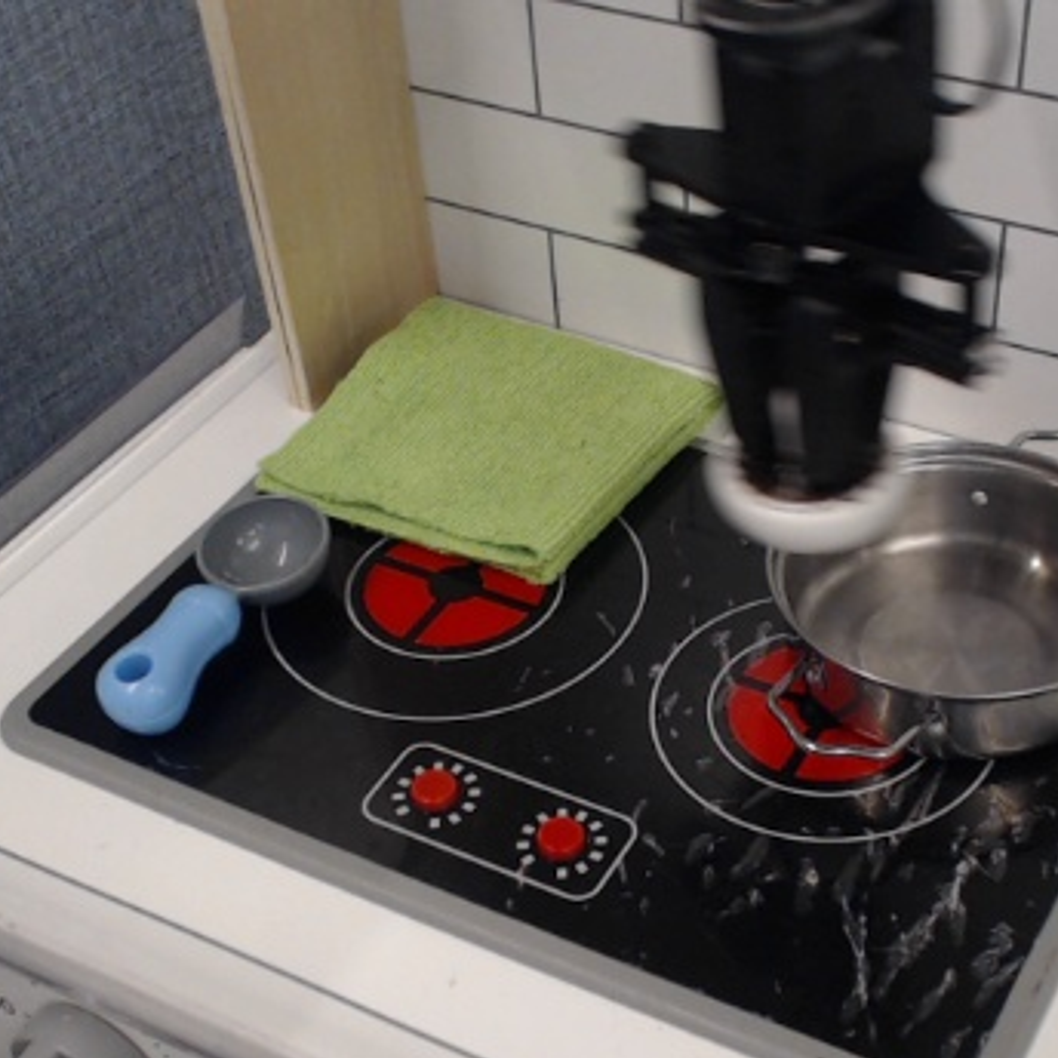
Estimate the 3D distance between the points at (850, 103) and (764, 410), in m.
0.083
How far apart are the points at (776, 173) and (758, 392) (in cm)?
6.2
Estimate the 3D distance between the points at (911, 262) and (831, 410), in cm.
4.4
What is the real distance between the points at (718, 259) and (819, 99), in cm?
5.2
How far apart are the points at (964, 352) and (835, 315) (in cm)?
3.0
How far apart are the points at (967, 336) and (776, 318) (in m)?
0.059
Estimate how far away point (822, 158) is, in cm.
38.9
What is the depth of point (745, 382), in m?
0.440
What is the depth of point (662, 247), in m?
0.445
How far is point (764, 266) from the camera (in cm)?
42.5
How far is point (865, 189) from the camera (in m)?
0.404
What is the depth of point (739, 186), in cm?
40.5
